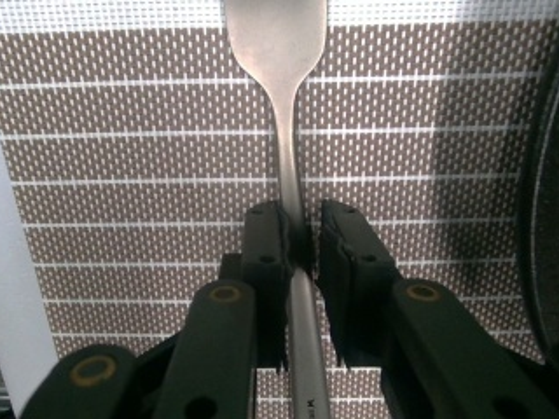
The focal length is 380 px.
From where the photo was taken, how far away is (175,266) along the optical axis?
11.2 centimetres

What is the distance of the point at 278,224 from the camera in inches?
3.25

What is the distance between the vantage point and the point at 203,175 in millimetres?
102

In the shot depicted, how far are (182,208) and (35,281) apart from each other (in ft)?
0.18

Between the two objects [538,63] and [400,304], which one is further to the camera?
[538,63]

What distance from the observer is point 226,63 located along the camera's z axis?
0.09 meters

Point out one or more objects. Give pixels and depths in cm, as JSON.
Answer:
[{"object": "fork", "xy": [278, 53], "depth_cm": 9.0}, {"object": "placemat", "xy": [114, 157], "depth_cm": 10.0}]

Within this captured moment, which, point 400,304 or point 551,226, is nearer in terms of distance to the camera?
point 400,304

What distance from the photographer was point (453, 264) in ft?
0.37

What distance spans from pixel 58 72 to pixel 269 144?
5.6 cm

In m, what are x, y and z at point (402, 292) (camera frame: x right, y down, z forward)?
(0.021, 0.015, 0.067)

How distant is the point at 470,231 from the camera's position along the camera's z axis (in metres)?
0.11

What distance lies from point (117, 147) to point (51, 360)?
3.20 inches

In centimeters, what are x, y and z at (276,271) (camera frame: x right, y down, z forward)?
(-0.1, 1.1, 7.0)

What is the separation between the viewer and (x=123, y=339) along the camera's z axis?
0.402 feet

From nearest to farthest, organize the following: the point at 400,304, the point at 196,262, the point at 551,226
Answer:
the point at 400,304 → the point at 551,226 → the point at 196,262

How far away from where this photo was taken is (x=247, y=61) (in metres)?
0.09

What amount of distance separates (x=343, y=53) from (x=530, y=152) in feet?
0.15
